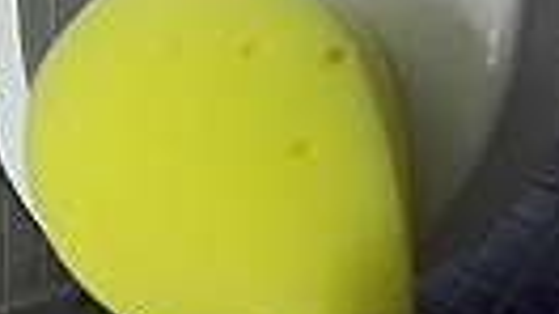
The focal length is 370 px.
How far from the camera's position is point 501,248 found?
495 mm

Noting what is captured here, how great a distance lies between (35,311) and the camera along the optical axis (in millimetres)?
857

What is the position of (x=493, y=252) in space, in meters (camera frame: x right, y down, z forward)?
(0.282, 0.126, 0.502)

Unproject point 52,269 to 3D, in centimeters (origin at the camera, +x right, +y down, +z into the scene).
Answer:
(-57.3, 28.4, 89.2)

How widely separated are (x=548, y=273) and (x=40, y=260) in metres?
0.995

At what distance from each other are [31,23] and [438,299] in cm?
61.3

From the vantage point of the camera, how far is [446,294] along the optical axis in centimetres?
54.7

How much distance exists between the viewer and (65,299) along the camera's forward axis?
36.11 inches

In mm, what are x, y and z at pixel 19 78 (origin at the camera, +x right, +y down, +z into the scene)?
(-244, -74, 332)

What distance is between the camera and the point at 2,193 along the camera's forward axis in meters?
0.724

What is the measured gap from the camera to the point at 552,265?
465 millimetres

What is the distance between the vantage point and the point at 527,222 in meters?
0.475

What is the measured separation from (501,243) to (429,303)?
14.2 cm

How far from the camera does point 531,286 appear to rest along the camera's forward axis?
481 mm

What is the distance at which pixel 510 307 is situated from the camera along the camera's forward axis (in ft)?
1.640
